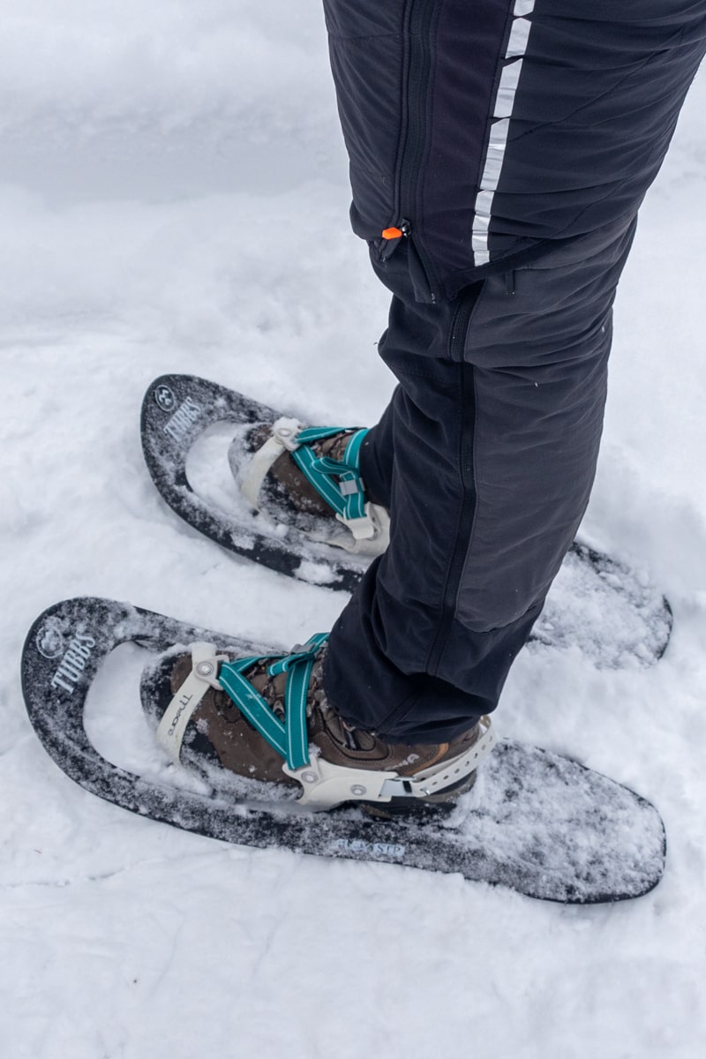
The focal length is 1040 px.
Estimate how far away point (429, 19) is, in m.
0.510
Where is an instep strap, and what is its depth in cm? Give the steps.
Pixel: (293, 699)
Opposite edges: (271, 656), (290, 768)
Apparent size = sqrt((290 - 271)**2 + (768 - 656)**2) = 114 px
Physical size ~ 9.6 cm
Depth = focal length * physical size / apparent size = 1040 * 9.6 / 114 = 87.6 cm
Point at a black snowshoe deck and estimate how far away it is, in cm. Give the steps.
Pixel: (477, 842)
Opposite edges: (22, 683), (657, 874)
Apparent size = sqrt((657 - 22)**2 + (874 - 683)**2) = 663 px
Physical size ~ 57.4 cm
Depth = focal length * physical size / apparent size = 1040 * 57.4 / 663 = 90.0 cm
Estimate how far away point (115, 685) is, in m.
0.971
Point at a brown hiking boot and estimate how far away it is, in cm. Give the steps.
Pixel: (323, 736)
Opposite edges: (142, 688), (469, 787)
Apparent size = sqrt((469 - 142)**2 + (787 - 688)**2) = 342 px
Physical size ~ 28.9 cm
Depth = focal length * physical size / apparent size = 1040 * 28.9 / 342 = 87.9 cm
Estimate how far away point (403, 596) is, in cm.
74.8
